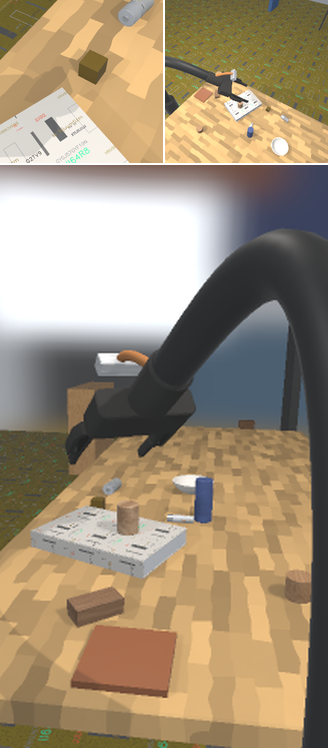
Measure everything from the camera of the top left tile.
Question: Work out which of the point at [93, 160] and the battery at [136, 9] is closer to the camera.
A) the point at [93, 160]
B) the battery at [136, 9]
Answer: A) the point at [93, 160]

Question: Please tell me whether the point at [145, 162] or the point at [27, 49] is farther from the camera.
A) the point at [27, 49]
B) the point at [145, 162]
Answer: A) the point at [27, 49]

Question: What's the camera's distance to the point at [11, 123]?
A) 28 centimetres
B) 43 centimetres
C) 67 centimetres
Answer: A) 28 centimetres

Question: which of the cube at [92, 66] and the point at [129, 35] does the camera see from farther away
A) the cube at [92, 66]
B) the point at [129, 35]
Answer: B) the point at [129, 35]

